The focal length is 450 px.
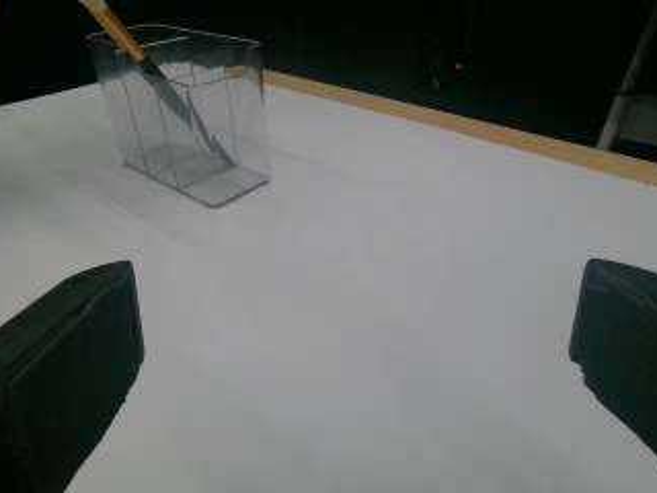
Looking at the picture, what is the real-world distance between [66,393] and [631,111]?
5.811ft

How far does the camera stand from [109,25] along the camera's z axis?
0.934 ft

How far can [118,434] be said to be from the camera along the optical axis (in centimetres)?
17.5

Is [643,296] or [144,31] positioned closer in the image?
[643,296]

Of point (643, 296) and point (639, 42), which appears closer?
point (643, 296)

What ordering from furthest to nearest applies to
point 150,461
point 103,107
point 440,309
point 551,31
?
1. point 551,31
2. point 103,107
3. point 440,309
4. point 150,461

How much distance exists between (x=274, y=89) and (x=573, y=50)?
1.359m

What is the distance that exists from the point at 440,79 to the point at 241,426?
194.3cm

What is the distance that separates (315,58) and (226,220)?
4.666ft

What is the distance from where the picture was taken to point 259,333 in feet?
0.723

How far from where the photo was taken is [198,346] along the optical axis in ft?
0.699

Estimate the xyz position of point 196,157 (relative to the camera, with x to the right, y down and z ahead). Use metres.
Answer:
(-0.088, -0.059, 0.294)

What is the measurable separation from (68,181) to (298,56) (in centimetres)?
136.2

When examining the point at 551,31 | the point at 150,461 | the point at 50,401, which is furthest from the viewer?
the point at 551,31

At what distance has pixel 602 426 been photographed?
18.0 centimetres

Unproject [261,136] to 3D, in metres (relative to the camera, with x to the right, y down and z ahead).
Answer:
(-0.048, -0.079, 0.320)

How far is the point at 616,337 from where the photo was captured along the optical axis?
75 millimetres

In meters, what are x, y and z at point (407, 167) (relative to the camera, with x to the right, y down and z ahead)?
(0.065, -0.065, 0.371)

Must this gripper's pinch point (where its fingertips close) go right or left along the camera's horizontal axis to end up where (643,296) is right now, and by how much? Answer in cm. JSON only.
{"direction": "right", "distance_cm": 4.4}

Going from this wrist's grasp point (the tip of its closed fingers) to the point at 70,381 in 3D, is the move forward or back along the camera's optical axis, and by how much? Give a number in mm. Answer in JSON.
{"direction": "back", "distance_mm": 50}

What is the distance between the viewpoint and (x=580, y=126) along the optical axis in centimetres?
155.6

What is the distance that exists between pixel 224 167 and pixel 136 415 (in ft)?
0.592

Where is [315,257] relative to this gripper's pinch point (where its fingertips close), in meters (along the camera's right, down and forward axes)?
(-0.014, 0.000, 0.158)

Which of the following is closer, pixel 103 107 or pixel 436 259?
pixel 436 259

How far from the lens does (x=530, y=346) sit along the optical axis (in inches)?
8.45

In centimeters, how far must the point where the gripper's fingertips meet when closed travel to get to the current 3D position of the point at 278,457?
9.6

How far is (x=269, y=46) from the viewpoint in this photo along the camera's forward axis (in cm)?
144.1
